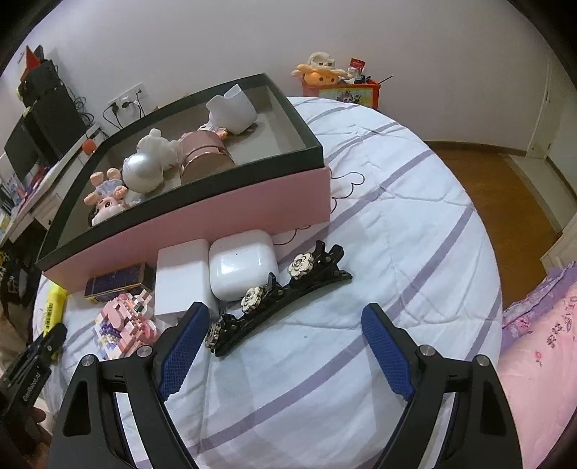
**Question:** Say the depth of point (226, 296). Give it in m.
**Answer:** ~0.124 meters

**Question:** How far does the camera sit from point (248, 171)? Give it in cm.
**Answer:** ~11.3 centimeters

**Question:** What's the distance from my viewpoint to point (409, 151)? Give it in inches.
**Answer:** ~7.3 inches

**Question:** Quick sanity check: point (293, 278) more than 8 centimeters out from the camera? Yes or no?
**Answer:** yes

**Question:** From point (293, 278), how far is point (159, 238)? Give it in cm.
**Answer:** ~9.4 centimeters

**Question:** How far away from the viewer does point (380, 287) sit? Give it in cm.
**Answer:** ~12.1 centimeters

